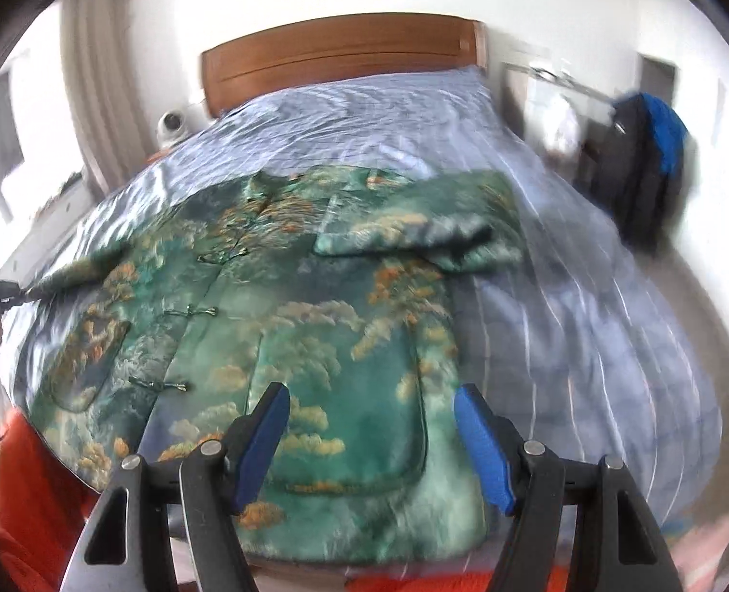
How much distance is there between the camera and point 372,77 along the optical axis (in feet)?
4.440

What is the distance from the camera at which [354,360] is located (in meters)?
0.244

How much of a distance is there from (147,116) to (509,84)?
2702 mm

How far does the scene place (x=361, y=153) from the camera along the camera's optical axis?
692 millimetres

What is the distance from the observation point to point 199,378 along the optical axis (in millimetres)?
241

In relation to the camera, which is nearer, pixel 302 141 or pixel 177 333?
pixel 177 333

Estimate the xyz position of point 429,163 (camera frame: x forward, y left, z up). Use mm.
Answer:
(611, -145, 299)

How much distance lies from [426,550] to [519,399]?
0.516 ft

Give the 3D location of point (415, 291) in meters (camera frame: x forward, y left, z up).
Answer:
(0.301, -0.052, 0.005)

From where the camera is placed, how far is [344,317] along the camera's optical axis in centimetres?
28.0

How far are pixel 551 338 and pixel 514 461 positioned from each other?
0.869ft

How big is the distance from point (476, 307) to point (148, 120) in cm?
275.8

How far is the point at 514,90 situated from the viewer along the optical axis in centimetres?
132.5

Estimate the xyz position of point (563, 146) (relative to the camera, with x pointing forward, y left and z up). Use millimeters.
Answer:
(1229, -1101, 852)

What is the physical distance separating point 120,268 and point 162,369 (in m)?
0.275

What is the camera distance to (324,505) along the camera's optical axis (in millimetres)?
168

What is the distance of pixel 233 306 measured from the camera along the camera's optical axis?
0.986 ft

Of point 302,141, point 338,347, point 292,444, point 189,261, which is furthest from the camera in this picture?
point 302,141

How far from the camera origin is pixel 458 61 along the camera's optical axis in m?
1.321

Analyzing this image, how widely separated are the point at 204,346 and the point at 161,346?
0.063 metres

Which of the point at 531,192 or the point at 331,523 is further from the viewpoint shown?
the point at 531,192

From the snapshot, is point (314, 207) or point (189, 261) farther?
point (314, 207)

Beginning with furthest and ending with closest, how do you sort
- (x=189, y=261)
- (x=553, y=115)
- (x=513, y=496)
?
(x=553, y=115)
(x=189, y=261)
(x=513, y=496)
